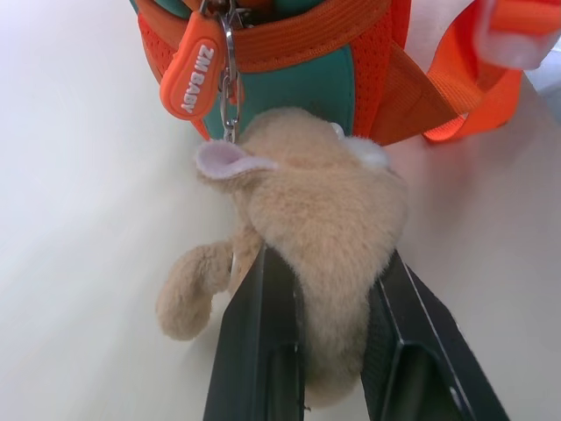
Q: Depth to the tan plush toy at (307, 210), please.
A: Depth: 0.073 metres.
Q: Is the distance from the camera to the surface at (355, 113) greater than the distance to the surface at (189, 56)?
A: yes
Q: Can you tell me which is farther away, the surface at (266, 237) or the surface at (340, 139)?
A: The more distant is the surface at (340, 139).
Q: From this vantage point, how far off is the surface at (322, 354)?
A: About 0.067 metres.
Q: In the actual world, the surface at (178, 60) is how far from the tan plush toy at (307, 210)?
A: It's about 0.049 metres.
